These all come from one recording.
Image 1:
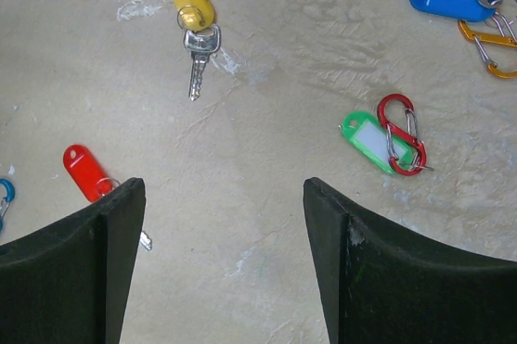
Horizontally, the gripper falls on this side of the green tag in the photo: left
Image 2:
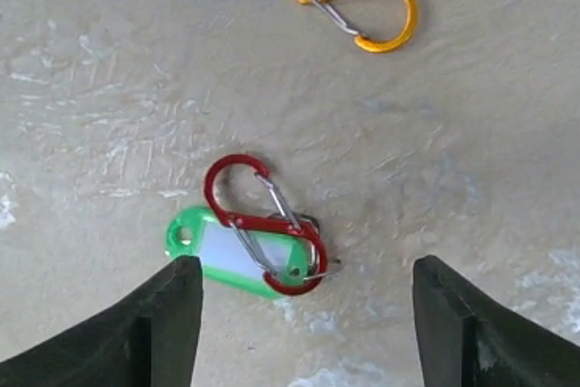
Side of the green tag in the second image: left.
